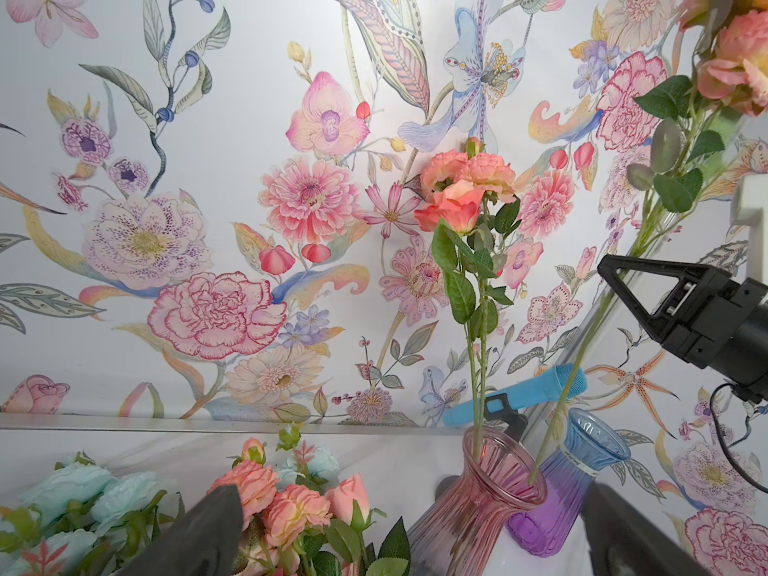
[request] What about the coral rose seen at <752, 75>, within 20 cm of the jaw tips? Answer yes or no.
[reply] no
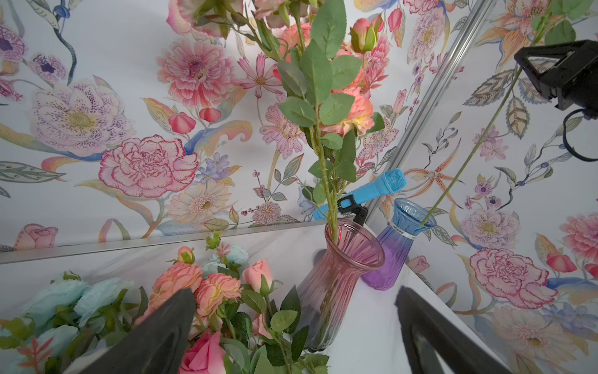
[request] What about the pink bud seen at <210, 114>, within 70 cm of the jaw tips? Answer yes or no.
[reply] yes
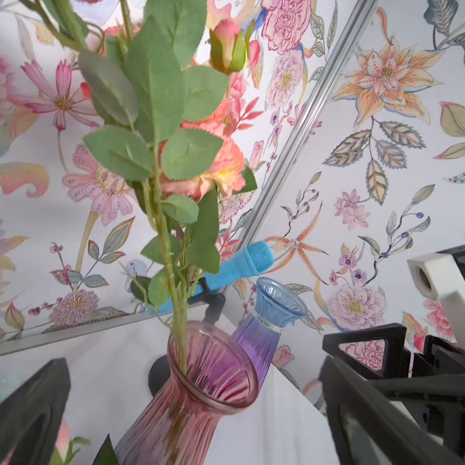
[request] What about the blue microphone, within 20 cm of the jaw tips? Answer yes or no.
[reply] no
